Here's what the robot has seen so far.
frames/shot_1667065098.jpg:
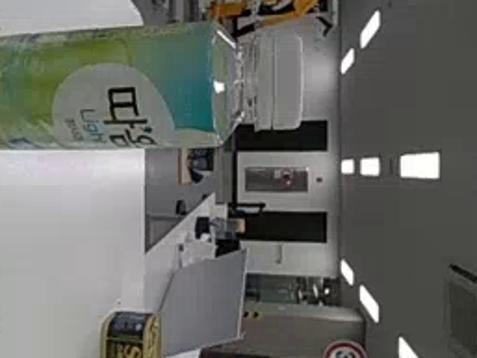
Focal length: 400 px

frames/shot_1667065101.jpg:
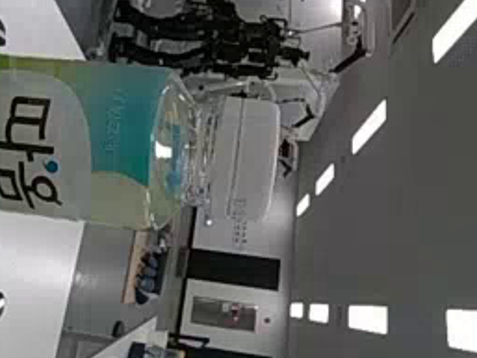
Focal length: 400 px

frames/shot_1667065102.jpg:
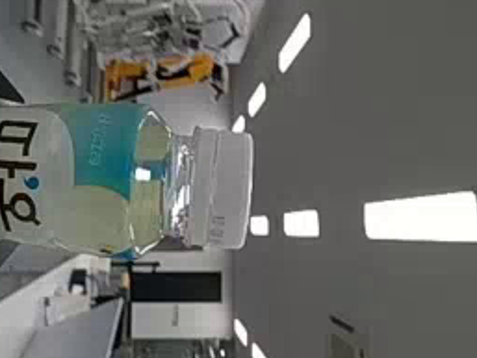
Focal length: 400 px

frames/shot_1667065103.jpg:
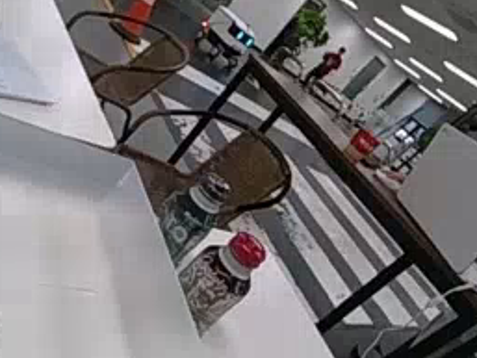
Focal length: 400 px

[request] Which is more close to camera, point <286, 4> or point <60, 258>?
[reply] point <60, 258>
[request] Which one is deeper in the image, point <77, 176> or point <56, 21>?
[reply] point <56, 21>
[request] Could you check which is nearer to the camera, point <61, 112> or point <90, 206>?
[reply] point <90, 206>
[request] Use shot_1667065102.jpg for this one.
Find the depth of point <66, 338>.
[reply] 0.92 meters
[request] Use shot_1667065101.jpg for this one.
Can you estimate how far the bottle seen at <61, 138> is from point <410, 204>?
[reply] 4.58 meters
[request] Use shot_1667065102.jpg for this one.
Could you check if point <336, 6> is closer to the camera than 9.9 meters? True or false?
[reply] true
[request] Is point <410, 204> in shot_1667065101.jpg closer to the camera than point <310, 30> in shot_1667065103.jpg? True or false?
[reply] true
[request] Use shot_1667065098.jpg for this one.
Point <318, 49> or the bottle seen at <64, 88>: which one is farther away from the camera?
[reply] point <318, 49>
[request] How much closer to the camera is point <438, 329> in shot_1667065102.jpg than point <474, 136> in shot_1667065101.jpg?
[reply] 0.66 meters
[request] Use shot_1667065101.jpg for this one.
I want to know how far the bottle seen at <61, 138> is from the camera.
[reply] 0.12 meters
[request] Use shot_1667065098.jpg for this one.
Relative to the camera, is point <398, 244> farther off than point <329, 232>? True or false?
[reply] false
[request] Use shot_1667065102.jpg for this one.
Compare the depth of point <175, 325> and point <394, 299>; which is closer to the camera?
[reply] point <394, 299>
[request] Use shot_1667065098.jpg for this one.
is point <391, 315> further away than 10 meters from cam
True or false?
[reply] false
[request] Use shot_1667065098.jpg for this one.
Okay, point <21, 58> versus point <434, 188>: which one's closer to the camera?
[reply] point <21, 58>
